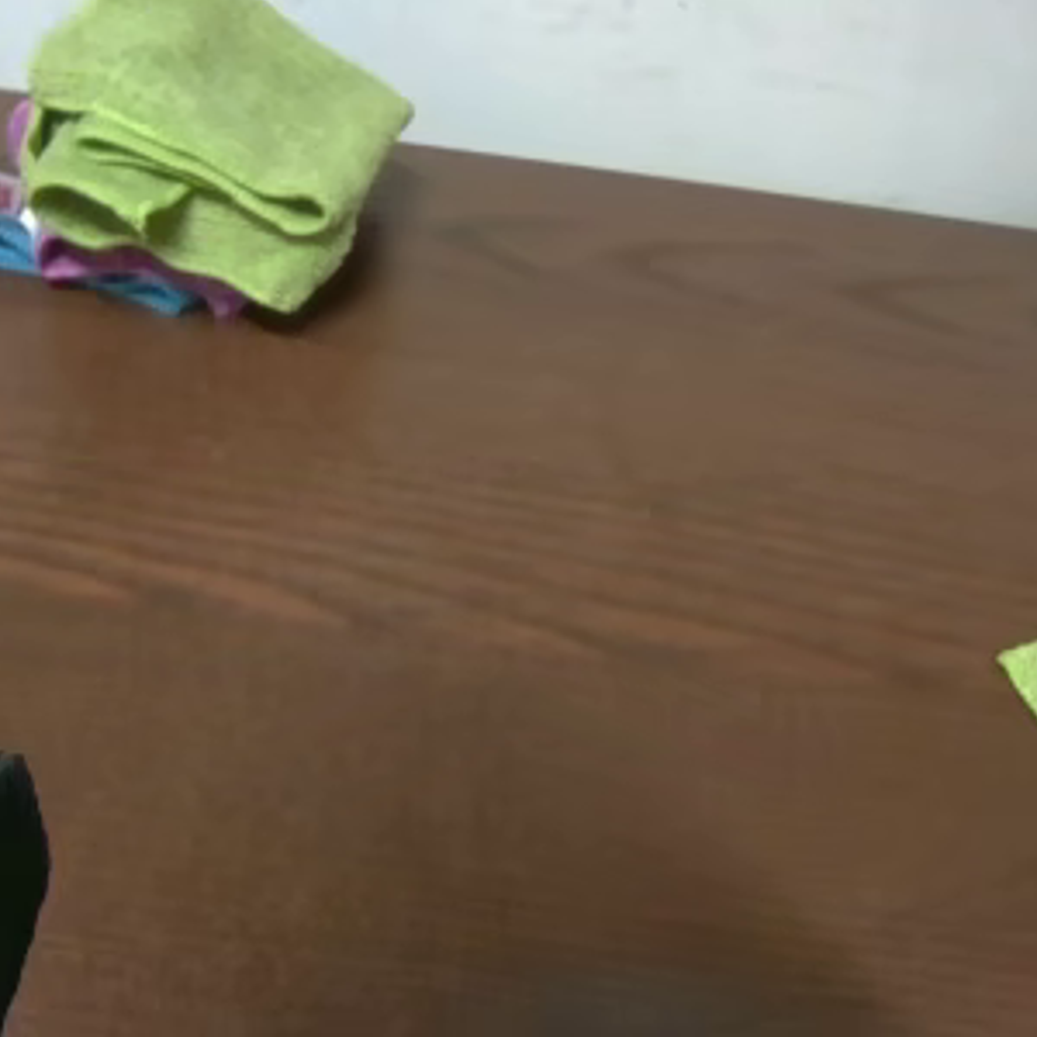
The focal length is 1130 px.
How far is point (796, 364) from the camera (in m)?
0.472
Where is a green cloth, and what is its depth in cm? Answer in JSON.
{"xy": [212, 136], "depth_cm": 40.5}
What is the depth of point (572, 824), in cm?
27.9
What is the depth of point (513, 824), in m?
0.277
